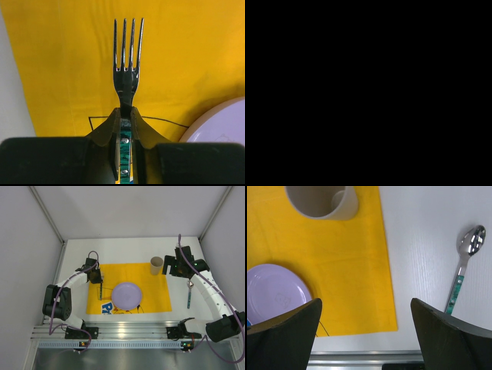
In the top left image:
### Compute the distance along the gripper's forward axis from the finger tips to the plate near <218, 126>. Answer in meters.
0.023

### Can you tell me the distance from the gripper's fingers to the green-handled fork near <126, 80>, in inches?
1.4

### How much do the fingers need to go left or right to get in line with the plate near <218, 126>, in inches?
right 5.5

